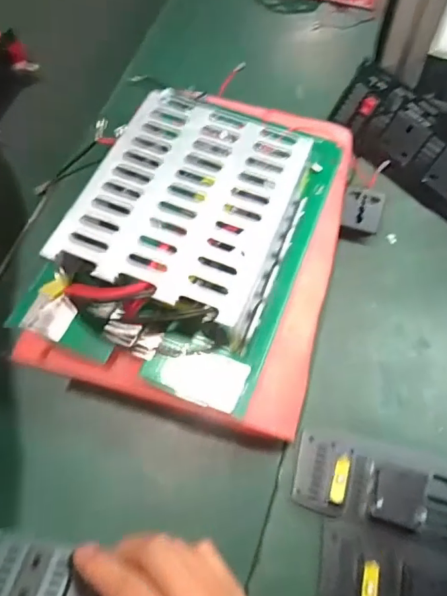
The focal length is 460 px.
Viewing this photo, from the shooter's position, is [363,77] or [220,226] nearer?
[220,226]

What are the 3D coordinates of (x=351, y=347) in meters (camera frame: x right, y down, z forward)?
(0.109, 0.041, 0.392)

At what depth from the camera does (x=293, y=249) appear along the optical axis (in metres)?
0.36

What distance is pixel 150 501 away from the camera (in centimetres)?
38.2

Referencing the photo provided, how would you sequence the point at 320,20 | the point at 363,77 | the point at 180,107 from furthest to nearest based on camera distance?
1. the point at 320,20
2. the point at 363,77
3. the point at 180,107

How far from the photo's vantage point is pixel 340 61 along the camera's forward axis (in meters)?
0.56

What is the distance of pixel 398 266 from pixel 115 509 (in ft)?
1.02

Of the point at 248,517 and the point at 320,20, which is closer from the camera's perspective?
the point at 248,517

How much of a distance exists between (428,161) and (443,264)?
0.10 m

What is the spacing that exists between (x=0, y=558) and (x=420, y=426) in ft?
0.97

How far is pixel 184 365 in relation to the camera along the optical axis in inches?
13.19

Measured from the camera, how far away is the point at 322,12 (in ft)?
1.83

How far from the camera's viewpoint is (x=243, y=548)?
37.9 centimetres

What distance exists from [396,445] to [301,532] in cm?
9.4

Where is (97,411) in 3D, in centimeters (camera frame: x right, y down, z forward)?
(-9.8, 8.7, 38.7)

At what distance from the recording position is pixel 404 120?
17.00 inches

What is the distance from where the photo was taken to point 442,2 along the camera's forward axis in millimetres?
358

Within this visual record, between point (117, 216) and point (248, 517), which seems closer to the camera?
point (117, 216)

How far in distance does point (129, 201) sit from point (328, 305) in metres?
0.19

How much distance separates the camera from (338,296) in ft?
1.34

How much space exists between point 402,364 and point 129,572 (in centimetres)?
24.6

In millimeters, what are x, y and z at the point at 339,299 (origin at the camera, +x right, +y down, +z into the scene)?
(104, 0, 407)

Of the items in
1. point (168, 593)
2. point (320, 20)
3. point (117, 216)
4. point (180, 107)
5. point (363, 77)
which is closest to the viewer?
point (168, 593)
